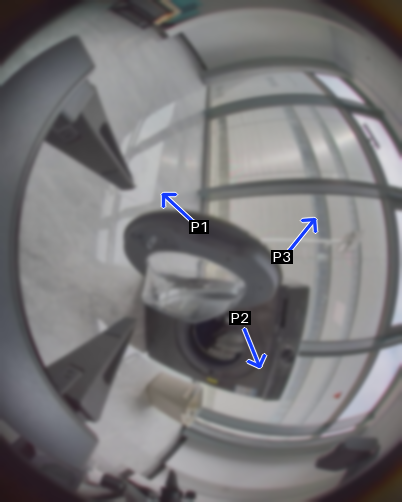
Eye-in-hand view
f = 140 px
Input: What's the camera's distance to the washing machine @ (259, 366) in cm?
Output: 44.7 centimeters
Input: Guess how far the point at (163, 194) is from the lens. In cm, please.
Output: 91.6 centimeters
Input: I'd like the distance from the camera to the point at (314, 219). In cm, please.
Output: 100.6 centimeters
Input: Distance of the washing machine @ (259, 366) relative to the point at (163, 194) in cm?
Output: 115.2 centimeters
